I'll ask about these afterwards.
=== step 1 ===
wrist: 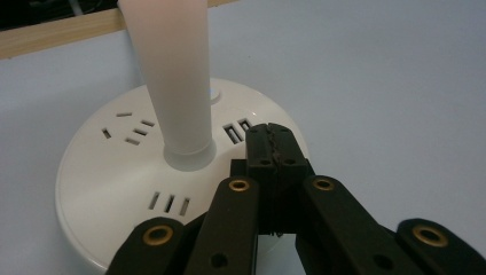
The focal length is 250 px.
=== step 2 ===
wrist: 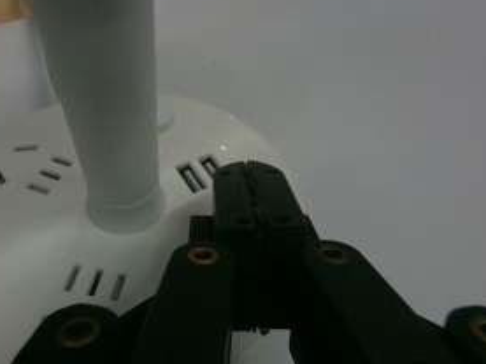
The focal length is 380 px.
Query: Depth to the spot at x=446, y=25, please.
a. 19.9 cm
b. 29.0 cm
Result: b. 29.0 cm
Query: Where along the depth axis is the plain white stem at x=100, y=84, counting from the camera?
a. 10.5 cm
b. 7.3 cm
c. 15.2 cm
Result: b. 7.3 cm
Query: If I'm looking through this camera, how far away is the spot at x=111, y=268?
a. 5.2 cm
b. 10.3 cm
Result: b. 10.3 cm
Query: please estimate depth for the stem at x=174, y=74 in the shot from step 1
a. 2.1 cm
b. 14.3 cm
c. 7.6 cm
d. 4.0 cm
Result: c. 7.6 cm
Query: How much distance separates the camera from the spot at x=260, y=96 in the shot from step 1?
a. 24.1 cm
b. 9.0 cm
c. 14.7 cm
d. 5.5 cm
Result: c. 14.7 cm
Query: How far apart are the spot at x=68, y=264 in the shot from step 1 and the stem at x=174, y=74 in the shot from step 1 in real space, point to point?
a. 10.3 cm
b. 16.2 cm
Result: a. 10.3 cm
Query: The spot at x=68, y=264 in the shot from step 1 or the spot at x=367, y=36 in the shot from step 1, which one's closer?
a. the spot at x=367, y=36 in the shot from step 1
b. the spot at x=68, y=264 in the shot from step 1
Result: b. the spot at x=68, y=264 in the shot from step 1
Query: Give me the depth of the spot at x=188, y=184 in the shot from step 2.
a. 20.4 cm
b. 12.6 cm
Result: b. 12.6 cm
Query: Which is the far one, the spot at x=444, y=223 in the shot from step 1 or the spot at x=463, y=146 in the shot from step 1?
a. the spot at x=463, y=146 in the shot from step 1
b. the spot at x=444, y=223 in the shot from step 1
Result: a. the spot at x=463, y=146 in the shot from step 1
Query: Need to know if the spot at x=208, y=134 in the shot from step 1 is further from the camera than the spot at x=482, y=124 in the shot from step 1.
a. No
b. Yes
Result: a. No
